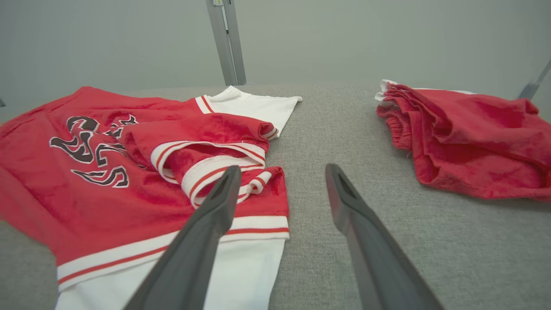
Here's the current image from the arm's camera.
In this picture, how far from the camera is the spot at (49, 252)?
159 mm, roughly.
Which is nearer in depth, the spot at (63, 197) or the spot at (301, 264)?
It looks like the spot at (301, 264) is nearer.
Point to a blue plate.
I can't tell, because I don't see any blue plate.
